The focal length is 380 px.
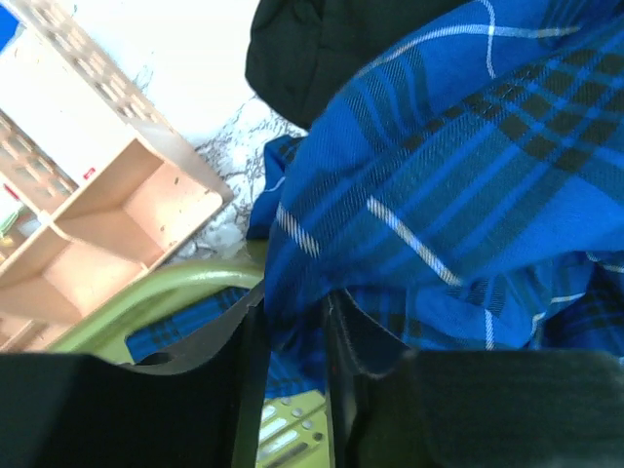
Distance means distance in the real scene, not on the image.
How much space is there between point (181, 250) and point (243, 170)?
89mm

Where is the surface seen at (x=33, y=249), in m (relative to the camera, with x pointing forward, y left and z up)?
(0.255, 0.190, -0.007)

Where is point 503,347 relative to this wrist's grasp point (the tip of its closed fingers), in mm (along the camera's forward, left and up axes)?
(21, -92, -30)

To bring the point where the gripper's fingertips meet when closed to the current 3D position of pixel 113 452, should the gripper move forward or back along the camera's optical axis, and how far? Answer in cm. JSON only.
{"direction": "back", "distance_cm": 10.9}

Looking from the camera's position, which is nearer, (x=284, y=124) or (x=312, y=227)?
(x=312, y=227)

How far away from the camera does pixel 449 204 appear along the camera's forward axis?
0.14m

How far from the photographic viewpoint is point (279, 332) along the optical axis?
13.4 cm

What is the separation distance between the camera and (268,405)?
0.34 meters

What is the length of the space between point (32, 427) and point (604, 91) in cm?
18.7

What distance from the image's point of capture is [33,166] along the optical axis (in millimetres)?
265

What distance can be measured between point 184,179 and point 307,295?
22.3cm

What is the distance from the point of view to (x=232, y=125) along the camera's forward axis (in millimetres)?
312

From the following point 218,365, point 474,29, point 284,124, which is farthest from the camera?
point 284,124

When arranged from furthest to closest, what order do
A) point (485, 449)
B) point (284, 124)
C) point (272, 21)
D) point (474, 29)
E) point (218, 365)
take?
1. point (284, 124)
2. point (272, 21)
3. point (474, 29)
4. point (218, 365)
5. point (485, 449)

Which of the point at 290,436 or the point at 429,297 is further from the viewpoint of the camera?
the point at 290,436

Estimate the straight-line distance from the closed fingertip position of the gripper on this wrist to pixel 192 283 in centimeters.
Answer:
4.9

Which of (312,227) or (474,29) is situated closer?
(312,227)

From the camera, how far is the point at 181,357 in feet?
0.24

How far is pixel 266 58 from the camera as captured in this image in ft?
0.94

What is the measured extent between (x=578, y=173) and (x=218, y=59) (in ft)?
0.87

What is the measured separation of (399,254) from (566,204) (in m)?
0.06

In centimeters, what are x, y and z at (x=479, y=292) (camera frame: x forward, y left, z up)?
(17.3, -7.4, -2.4)

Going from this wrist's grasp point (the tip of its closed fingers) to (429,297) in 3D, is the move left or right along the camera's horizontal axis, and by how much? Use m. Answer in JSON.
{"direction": "right", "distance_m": 0.056}

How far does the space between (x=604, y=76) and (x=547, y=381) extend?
15.9cm

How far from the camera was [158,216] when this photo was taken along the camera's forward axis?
326 millimetres

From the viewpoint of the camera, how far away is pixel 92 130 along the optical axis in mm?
275

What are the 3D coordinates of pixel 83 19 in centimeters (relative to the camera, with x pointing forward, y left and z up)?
(29.8, 18.3, 17.3)
